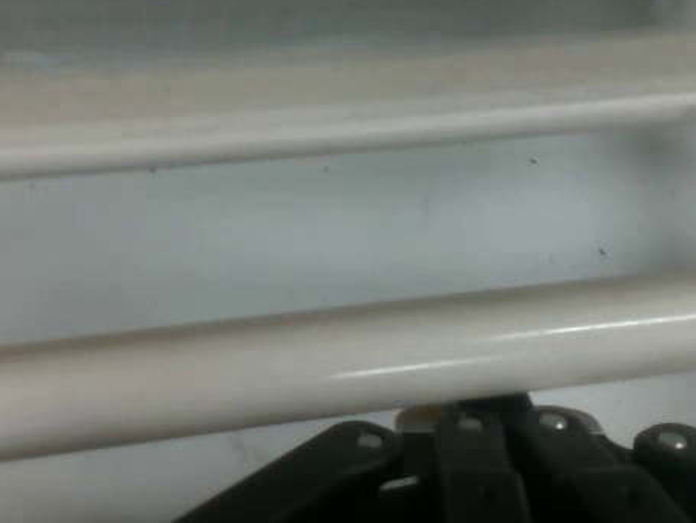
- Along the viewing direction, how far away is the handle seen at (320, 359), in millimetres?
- Roughly 159 millimetres.
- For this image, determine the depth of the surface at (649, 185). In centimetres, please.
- Around 34.2 centimetres.
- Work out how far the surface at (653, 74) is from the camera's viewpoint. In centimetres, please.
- The surface at (653, 74) sits about 16.3 centimetres away.
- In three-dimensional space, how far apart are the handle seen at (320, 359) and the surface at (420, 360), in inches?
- About 0.7 inches, straight-line.
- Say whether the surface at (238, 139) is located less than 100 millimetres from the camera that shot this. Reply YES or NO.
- NO.
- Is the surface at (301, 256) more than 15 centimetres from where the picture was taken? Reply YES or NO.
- YES.
